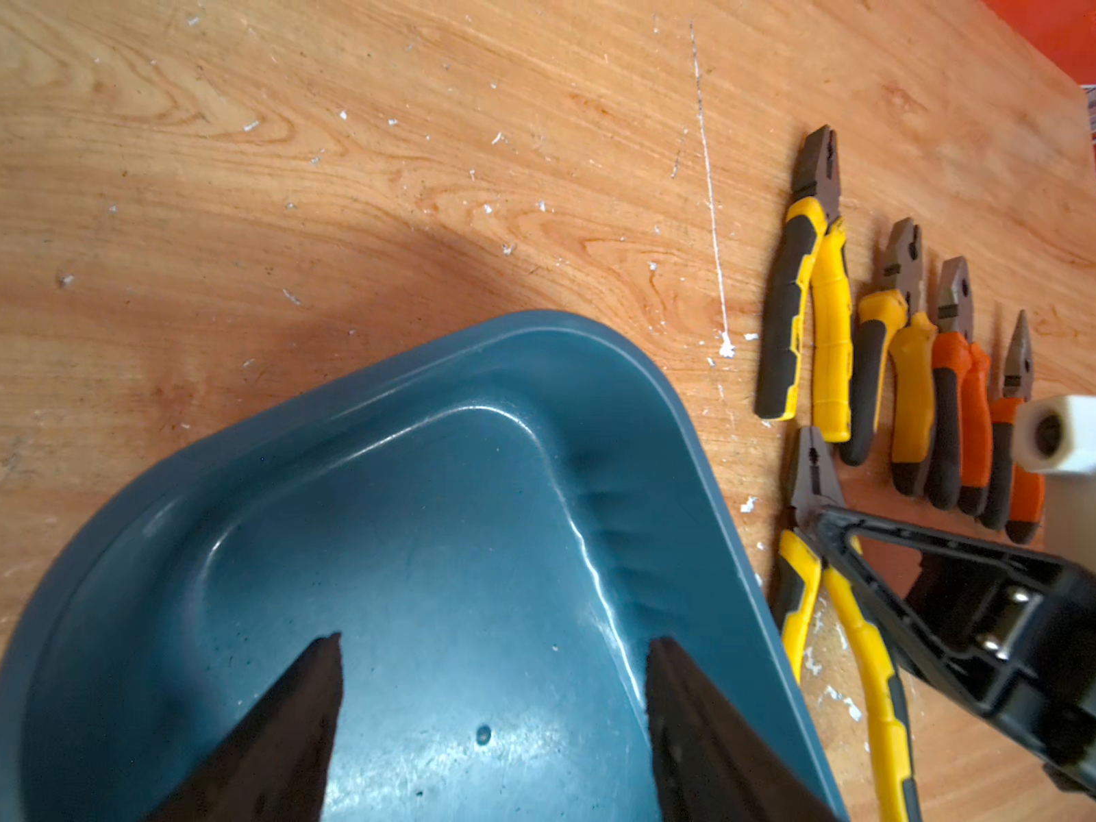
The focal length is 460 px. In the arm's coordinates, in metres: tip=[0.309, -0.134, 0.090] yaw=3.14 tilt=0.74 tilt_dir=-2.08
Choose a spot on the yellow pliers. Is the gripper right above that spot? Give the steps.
Yellow pliers: at (811, 252)
Spot straight below the gripper: (403, 587)
Offset right in the image ≈ 0.218 m
Offset up in the image ≈ 0.147 m
Image right, in the arm's axes = (cos(yaw), sin(yaw)) = (cos(3.14), sin(3.14)) = (-1.000, 0.002)
Image up, in the arm's axes = (-sin(yaw), cos(yaw)) = (-0.002, -1.000)
Move = offset right × image right + offset up × image up = 0.218 × (-1.000, 0.002) + 0.147 × (-0.002, -1.000) = (-0.218, -0.147) m
Target = tip + move = (0.309, -0.134) + (-0.218, -0.147) = (0.091, -0.281) m
Distance to move = √((-0.218)² + (-0.147)²) = 0.263 m
Lined up (within 0.02 m)? 0.263 ≥ 0.02, so no
